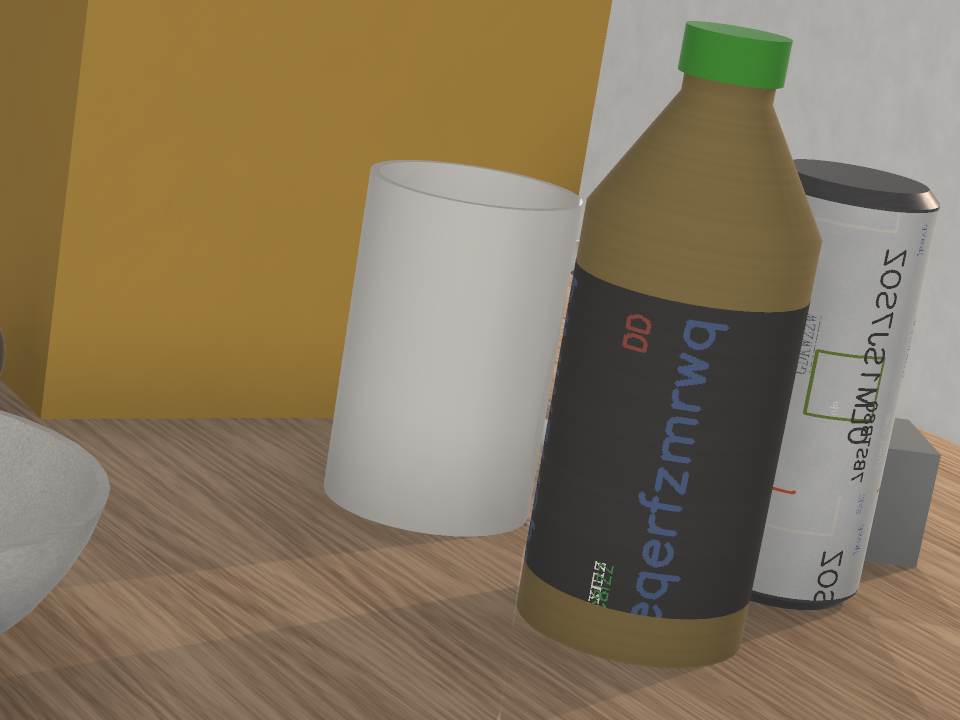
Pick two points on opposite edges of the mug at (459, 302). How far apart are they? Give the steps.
Actual size ≈ 12.6 cm
Edge pixels: (425, 532), (480, 167)
Size in the image = √((480 − 425)² + (532 − 167)²) = 369 px
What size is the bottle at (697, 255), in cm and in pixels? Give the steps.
Actual size ≈ 18.1 cm
Edge pixels: (623, 662), (739, 26)
Size in the image = √((739 − 623)² + (662 − 26)²) = 646 px
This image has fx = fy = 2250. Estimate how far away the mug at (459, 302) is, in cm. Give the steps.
Depth = focal length × actual size ÷ size in the image = 2250 × 12.6 ÷ 369 = 76.8 cm
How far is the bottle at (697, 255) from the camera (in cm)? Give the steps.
Depth = focal length × actual size ÷ size in the image = 2250 × 18.1 ÷ 646 = 63.0 cm
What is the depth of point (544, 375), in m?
0.724
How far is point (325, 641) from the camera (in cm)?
61.8
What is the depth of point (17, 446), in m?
0.608
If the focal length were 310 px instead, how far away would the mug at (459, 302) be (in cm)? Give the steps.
Depth = focal length × actual size ÷ size in the image = 310 × 12.6 ÷ 369 = 10.6 cm
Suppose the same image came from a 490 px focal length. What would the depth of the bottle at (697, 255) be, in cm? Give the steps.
Depth = focal length × actual size ÷ size in the image = 490 × 18.1 ÷ 646 = 13.7 cm
